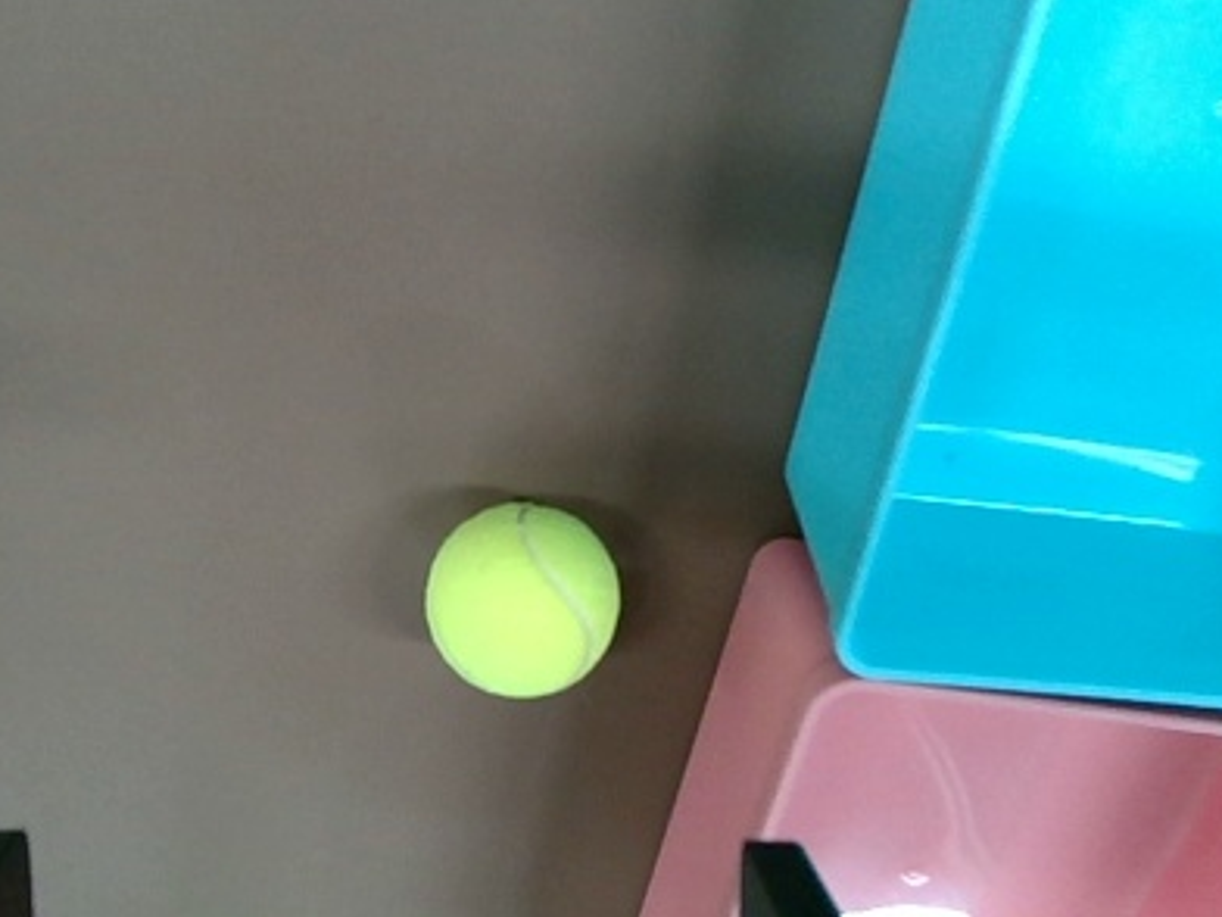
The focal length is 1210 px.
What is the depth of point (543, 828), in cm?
49.8
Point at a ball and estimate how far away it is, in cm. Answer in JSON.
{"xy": [519, 584], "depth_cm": 39.0}
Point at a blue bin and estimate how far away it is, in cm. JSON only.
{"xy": [1130, 444], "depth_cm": 43.2}
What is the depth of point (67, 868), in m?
0.499
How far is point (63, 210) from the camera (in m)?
0.381
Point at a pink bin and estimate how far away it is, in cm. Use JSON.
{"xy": [1148, 881], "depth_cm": 52.0}
